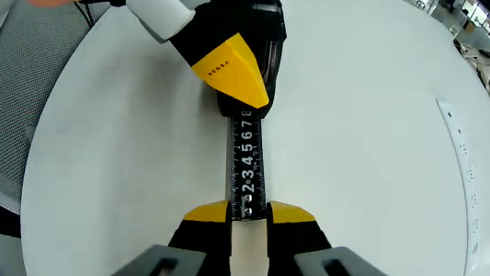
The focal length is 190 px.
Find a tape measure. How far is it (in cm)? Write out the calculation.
Pixel: (245, 154)
Edges: (228, 166), (263, 164)
Size in pixels = √((263 − 228)² + (166 − 164)²) = 35 px
Actual size ≈ 2.3 cm
Depth = focal length × actual size ÷ size in pixels = 190 × 2.3 ÷ 35 = 12.5 cm
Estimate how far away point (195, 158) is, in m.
0.14
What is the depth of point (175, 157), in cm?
14.1
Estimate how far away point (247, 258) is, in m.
0.11
